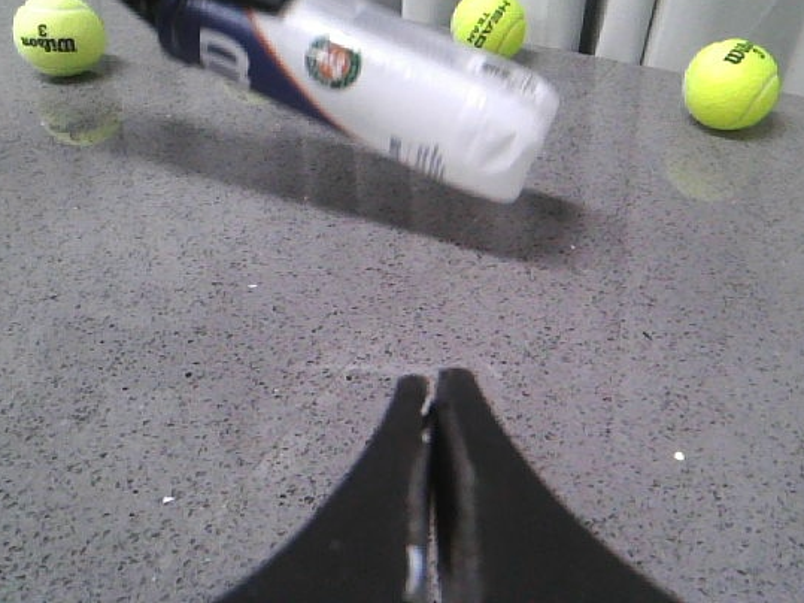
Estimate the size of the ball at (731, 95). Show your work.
True size ≈ 6.6 cm
Endpoints: (731, 39), (731, 129)
Size in the image = 129 − 39 = 90 px
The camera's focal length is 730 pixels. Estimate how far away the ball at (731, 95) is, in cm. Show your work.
Distance from the camera = focal length × true size / size in the image = 730 × 6.6 / 90 = 53.5 cm
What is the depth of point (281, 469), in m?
0.306
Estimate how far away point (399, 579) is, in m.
0.064
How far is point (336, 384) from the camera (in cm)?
34.6
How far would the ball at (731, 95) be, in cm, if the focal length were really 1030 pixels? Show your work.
Distance from the camera = focal length × true size / size in the image = 1030 × 6.6 / 90 = 75.5 cm
